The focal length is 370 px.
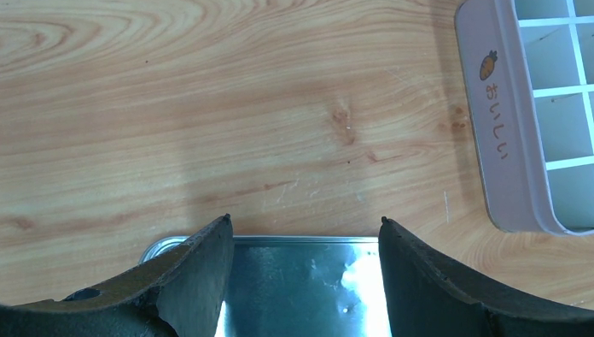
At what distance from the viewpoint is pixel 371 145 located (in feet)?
0.850

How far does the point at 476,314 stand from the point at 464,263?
0.715 feet

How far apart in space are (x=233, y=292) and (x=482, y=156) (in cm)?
20.0

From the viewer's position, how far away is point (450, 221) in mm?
261

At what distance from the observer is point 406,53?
0.891 ft

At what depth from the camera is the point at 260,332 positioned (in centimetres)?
23.1

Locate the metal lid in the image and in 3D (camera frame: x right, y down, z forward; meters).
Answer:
(307,307), at (0.007, 0.090, 0.236)

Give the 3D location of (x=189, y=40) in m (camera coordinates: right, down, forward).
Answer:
(-0.071, -0.085, 0.250)

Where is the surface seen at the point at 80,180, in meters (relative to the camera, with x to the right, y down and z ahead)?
(-0.133, 0.007, 0.229)

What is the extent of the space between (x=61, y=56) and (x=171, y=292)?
22.0 centimetres

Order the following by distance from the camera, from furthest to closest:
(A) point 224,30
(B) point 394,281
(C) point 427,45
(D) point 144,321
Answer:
(C) point 427,45 > (A) point 224,30 > (B) point 394,281 > (D) point 144,321

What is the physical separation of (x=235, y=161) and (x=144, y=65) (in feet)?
0.279

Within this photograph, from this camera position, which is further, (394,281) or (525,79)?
(525,79)

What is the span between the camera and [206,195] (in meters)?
0.239

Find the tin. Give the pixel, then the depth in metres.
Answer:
(503, 144), 0.243 metres

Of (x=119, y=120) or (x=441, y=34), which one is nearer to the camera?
(x=119, y=120)

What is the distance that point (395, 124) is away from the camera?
0.865ft

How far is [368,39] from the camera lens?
0.268 meters

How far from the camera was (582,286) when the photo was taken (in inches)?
10.63
